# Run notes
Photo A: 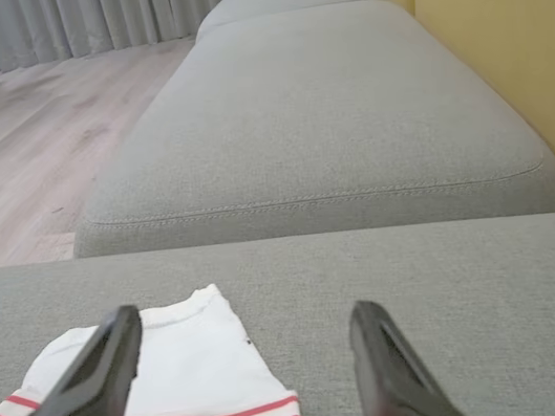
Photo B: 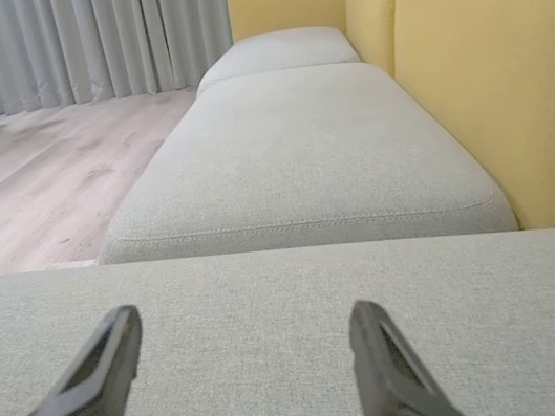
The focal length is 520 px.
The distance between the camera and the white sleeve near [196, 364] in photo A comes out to 26.7 centimetres.
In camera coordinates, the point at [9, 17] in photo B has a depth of 357.5 centimetres.
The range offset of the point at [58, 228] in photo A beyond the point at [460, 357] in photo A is 106.0 centimetres.
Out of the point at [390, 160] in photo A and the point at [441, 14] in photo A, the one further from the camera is the point at [441, 14] in photo A.
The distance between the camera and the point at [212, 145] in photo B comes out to 91.3 centimetres.
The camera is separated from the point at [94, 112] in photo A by 228.1 centimetres.
